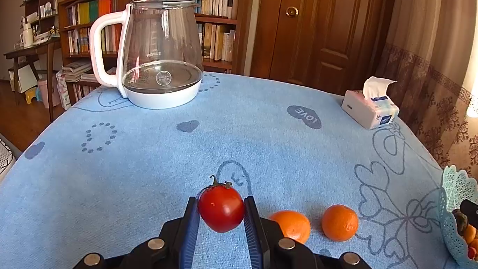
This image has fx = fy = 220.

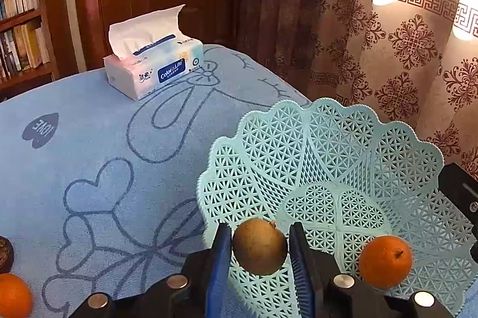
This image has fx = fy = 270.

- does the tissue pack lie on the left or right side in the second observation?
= left
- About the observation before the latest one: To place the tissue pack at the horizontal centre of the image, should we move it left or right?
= left
